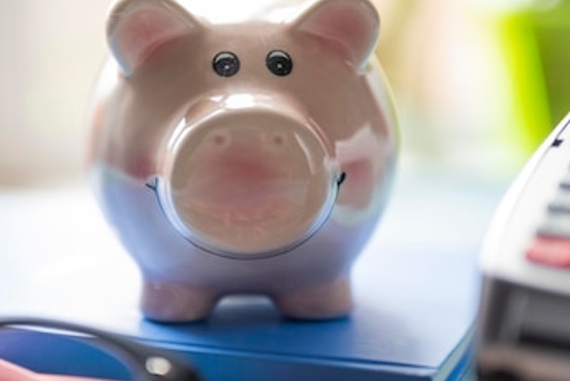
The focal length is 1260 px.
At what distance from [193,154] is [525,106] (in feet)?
1.52

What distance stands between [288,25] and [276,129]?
0.20 feet

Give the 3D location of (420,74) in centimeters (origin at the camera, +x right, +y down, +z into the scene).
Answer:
(11, -10, 105)

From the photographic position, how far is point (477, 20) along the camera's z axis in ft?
3.36

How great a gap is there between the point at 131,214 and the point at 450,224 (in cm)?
34

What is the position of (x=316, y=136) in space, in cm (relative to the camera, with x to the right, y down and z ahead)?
(1, -2, 48)

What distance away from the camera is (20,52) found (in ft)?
3.13

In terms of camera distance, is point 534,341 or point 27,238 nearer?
point 534,341

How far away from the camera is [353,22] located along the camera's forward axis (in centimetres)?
51

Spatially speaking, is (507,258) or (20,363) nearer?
(507,258)

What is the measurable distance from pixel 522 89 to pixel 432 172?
111mm

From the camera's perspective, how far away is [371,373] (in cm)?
48

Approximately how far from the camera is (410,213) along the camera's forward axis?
2.76ft

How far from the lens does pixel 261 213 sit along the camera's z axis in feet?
1.57

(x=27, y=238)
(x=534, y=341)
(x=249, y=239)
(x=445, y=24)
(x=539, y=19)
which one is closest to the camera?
(x=534, y=341)

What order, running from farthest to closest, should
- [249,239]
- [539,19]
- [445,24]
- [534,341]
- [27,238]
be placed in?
1. [445,24]
2. [539,19]
3. [27,238]
4. [249,239]
5. [534,341]

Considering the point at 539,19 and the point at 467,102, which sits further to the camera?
the point at 467,102

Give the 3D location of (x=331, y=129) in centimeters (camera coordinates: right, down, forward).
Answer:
(2, -2, 51)

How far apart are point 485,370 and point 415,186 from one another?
0.53 meters

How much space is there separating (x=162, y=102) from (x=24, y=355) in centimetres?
12

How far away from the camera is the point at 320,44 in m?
0.52

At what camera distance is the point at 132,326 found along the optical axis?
536 mm

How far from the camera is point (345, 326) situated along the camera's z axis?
1.76 feet
